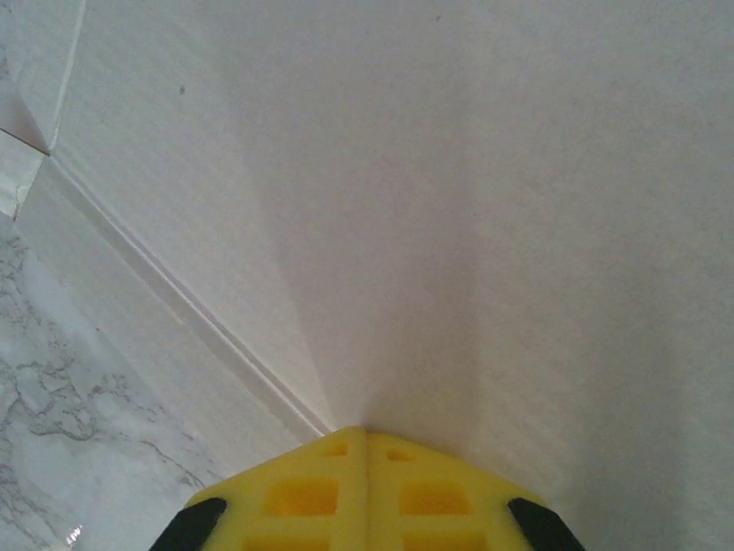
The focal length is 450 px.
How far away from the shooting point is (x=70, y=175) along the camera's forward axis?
4.85 inches

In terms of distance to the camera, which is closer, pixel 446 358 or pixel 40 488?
pixel 446 358

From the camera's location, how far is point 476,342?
0.261 ft

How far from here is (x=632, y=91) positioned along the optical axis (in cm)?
6.3

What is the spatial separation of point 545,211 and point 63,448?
16.6 cm

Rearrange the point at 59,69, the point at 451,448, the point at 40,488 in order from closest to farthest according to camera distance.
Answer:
the point at 451,448 → the point at 59,69 → the point at 40,488

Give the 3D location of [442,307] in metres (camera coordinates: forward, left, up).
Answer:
(0.081, -0.014, -0.005)

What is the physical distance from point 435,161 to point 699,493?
2.61 inches

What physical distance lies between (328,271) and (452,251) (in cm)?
2.6

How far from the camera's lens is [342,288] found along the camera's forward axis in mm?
90

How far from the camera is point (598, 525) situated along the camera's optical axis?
7.6cm

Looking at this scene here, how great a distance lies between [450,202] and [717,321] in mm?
43

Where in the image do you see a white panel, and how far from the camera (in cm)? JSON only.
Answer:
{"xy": [459, 172], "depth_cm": 7.6}

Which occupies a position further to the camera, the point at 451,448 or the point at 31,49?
the point at 31,49

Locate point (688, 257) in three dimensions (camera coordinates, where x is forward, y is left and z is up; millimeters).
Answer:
(64, -46, 3)

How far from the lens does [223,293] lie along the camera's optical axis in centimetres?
10.4

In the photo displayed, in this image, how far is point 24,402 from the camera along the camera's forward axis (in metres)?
0.156

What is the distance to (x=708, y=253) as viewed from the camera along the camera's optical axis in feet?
0.205
